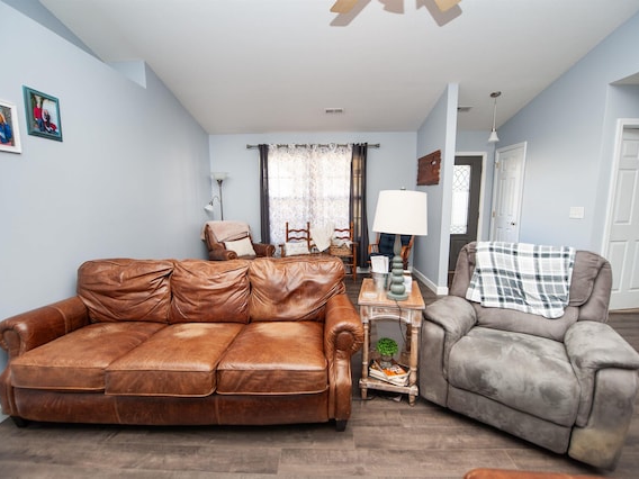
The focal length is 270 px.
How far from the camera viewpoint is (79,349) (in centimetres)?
147

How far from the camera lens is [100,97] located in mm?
2328

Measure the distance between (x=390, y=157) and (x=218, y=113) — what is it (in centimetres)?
287

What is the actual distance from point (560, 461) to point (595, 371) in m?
0.49

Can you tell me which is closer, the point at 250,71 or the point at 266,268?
the point at 266,268

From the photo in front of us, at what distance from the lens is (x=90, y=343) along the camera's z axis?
5.03ft

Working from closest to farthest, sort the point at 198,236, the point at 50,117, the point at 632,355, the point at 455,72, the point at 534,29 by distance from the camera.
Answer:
the point at 632,355, the point at 50,117, the point at 534,29, the point at 455,72, the point at 198,236

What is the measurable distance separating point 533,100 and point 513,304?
11.0 feet

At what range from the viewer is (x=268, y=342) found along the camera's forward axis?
1.55 m

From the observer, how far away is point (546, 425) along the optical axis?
4.24 ft

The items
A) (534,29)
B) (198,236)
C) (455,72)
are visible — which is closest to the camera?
(534,29)

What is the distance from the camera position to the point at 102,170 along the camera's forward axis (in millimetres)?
2340

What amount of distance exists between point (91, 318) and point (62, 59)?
1.89 metres

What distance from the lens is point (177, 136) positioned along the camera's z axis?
143 inches

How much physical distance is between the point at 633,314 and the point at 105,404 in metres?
4.78

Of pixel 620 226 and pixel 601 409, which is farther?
pixel 620 226

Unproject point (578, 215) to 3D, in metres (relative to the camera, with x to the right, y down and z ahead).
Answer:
(2.78, -0.26, 2.97)

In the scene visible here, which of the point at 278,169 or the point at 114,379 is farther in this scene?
the point at 278,169

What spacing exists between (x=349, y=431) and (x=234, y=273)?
3.90ft

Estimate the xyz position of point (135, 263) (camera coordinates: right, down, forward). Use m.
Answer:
(-1.34, 0.18, 1.97)

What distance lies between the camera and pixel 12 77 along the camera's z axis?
166 centimetres

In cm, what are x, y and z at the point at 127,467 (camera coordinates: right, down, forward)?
(-91, 108, 129)

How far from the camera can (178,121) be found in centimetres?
368
